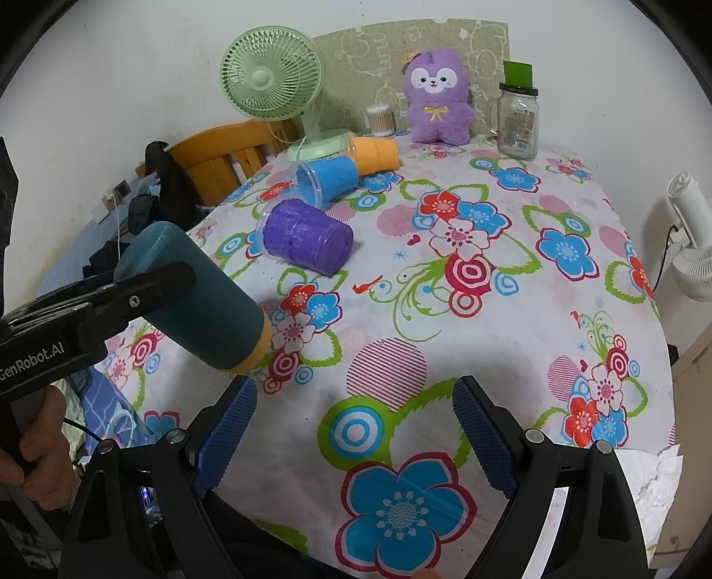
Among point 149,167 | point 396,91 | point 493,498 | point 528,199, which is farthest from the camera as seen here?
point 149,167

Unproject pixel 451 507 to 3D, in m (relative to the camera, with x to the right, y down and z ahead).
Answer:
(0.060, 0.124, 0.127)

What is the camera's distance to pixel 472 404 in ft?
0.304

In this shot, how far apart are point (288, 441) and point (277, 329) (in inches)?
4.18

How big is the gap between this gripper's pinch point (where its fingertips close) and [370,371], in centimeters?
7.5

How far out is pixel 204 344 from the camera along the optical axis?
146mm

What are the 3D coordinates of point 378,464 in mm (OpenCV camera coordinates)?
(16, 104, 157)

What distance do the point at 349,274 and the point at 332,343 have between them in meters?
0.080

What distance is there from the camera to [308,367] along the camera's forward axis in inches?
8.50

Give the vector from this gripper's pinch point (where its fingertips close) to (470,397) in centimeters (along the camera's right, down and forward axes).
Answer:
(4.4, -0.1, -3.4)

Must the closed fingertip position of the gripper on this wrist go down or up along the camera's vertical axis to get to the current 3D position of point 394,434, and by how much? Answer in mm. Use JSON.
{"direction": "down", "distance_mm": 50}

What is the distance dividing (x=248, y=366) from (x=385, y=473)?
0.379ft

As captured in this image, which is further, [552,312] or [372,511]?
[552,312]

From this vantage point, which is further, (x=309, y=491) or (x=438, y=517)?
(x=309, y=491)

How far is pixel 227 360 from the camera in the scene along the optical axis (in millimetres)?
160

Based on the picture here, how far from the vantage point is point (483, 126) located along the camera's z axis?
1.527 ft

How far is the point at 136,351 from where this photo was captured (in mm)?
273

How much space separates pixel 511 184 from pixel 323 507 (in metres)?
0.441

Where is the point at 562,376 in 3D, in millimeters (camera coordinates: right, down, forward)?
(158, 54, 158)

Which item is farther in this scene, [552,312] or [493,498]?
[552,312]

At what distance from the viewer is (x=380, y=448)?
0.164 metres

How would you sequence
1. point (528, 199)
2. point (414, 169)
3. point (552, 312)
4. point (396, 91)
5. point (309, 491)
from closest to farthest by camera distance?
point (309, 491), point (552, 312), point (528, 199), point (414, 169), point (396, 91)

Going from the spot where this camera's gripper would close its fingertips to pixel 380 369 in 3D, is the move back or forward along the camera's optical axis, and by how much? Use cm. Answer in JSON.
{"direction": "forward", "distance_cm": 7.2}

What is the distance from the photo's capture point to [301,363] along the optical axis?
0.719 ft

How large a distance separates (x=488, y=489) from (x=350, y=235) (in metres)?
0.246

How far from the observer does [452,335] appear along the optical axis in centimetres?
20.5

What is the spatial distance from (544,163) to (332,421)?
53.3 cm
